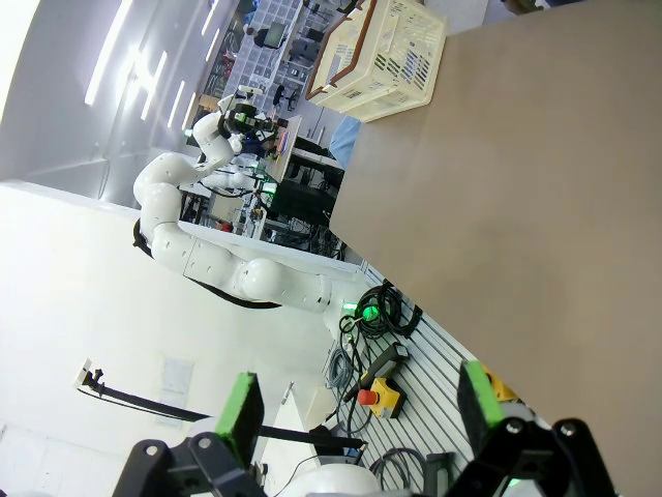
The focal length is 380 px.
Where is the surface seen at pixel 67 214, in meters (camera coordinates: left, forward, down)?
(0.922, 1.153, -0.164)

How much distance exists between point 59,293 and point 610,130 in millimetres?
1635

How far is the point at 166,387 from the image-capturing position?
136.5cm

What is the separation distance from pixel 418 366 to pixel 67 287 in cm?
125.1

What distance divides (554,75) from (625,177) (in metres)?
0.23

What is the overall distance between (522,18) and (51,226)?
5.081 ft

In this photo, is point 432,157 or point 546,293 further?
point 432,157

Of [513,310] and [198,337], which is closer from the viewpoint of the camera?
[513,310]

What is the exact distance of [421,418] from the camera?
75.0 cm

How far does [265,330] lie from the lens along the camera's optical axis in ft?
4.60

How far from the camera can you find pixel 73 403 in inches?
51.00

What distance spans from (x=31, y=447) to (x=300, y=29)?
4868mm

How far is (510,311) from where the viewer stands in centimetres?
49.6

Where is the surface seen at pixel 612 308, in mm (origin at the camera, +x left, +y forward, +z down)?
(-329, 328, 54)

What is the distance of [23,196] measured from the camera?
109.6 cm

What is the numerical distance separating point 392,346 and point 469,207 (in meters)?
0.36

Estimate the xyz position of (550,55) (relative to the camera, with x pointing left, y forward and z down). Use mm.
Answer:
(-375, 464, -332)

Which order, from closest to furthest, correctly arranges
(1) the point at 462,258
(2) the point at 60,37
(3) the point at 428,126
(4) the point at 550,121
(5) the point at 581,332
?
(5) the point at 581,332
(4) the point at 550,121
(1) the point at 462,258
(3) the point at 428,126
(2) the point at 60,37

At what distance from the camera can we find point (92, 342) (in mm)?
1264

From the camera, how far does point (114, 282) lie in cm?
124.0

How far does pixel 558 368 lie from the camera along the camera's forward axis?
388mm

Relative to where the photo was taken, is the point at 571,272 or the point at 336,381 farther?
the point at 336,381

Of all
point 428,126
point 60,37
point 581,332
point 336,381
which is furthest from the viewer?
point 60,37
